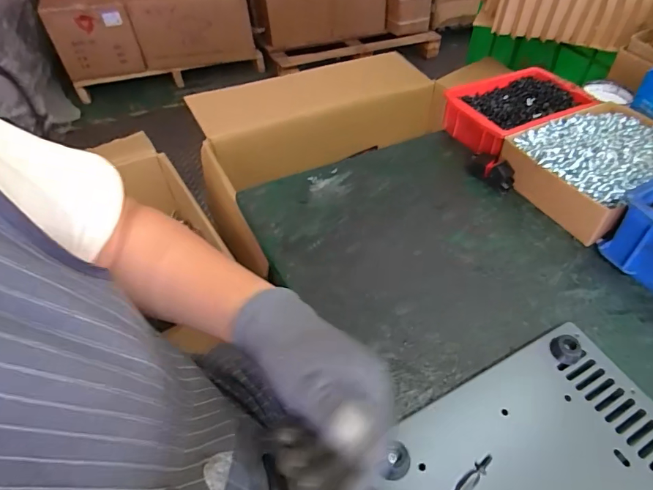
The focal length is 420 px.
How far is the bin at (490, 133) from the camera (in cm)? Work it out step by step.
Endpoints: (444, 129), (587, 93)
Real size ≈ 22.0 cm
Apparent size = √((587 − 444)² + (129 − 93)²) = 147 px
Depth = focal length × real size / apparent size = 420 × 22.0 / 147 = 62.9 cm
